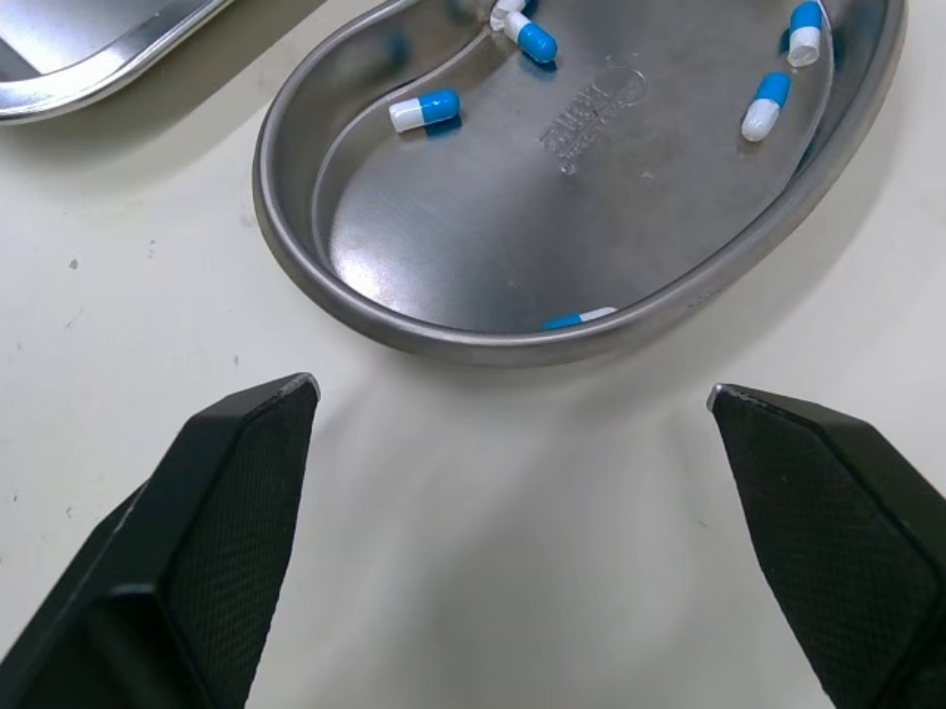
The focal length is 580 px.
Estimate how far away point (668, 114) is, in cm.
15.4
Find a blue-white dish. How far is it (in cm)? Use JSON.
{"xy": [488, 220], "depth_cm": 14.9}
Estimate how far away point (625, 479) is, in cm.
12.4
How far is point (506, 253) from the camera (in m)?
0.14
